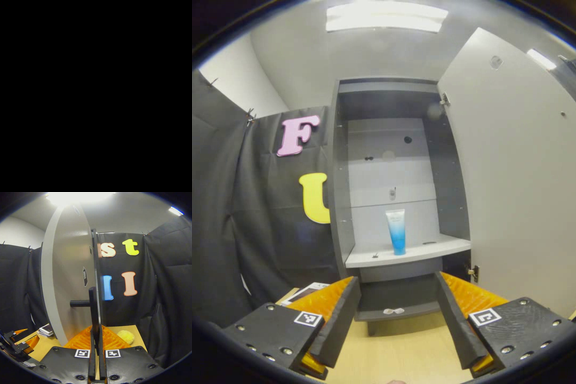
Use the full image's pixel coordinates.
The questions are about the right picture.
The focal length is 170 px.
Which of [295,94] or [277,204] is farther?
[295,94]

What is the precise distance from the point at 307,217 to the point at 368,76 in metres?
0.848

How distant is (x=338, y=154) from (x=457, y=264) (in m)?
0.584

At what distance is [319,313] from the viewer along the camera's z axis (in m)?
0.075

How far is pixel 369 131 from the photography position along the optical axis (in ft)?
2.565

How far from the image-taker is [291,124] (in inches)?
40.06

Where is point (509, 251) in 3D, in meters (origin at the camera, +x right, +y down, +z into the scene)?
(0.261, 0.142, 0.265)

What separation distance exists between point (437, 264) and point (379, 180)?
0.498 m

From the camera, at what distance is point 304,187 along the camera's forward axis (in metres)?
0.922

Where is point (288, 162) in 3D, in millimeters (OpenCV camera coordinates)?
(-610, -210, 954)

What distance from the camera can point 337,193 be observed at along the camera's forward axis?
0.439 metres

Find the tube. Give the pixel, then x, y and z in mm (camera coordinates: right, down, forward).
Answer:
[396, 231], at (33, 122, 449)

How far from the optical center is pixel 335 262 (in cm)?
87.2

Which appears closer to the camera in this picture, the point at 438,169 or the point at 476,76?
the point at 476,76

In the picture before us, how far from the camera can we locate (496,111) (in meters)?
0.271

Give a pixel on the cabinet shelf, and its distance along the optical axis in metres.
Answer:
(422,252), 0.431 metres

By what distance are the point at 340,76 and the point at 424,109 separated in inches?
79.56

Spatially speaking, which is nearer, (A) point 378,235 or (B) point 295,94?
(A) point 378,235

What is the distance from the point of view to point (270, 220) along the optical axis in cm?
85.0
